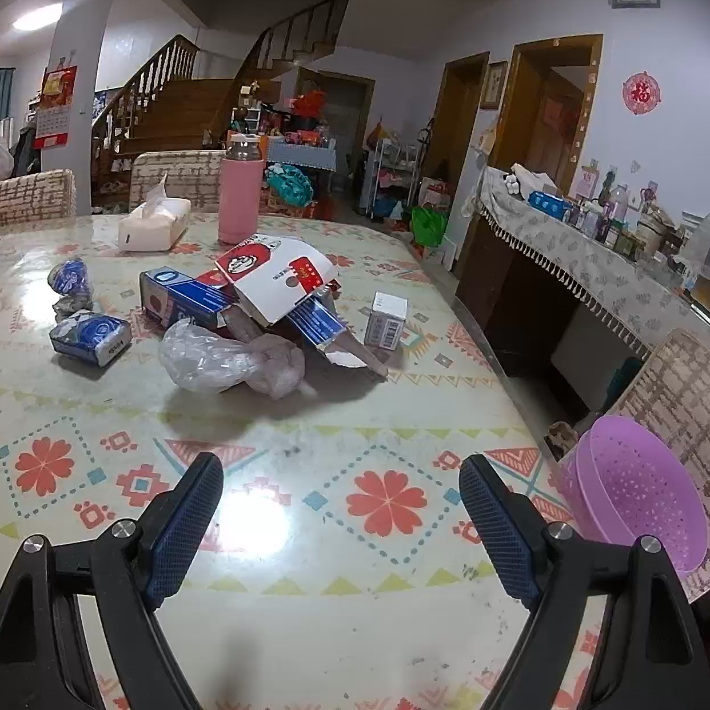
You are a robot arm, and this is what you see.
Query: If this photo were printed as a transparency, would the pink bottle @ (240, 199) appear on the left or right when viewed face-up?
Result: left
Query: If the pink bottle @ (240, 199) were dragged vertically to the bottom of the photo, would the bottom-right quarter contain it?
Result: no
